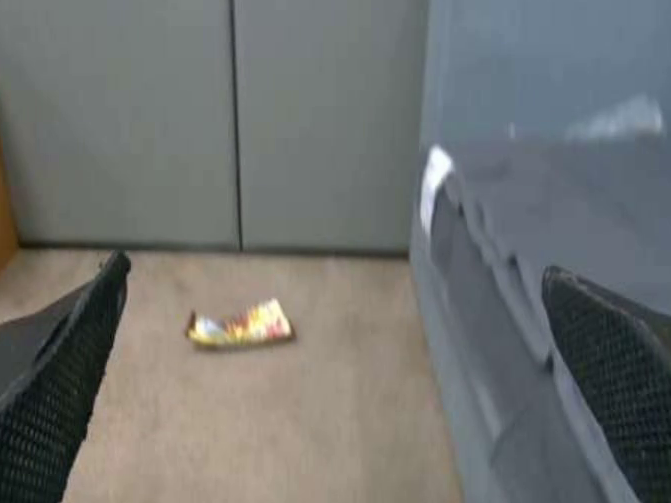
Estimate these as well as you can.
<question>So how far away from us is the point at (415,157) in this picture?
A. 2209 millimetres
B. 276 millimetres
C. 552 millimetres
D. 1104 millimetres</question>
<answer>D</answer>
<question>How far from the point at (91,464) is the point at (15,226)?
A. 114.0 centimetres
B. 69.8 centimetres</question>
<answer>B</answer>
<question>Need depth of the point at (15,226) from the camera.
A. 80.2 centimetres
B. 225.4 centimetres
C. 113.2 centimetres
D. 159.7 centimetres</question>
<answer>C</answer>
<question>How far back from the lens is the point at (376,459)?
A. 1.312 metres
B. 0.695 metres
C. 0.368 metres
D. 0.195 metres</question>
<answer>B</answer>
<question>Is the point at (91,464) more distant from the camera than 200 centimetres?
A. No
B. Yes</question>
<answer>A</answer>
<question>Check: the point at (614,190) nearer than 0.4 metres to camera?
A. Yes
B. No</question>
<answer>B</answer>
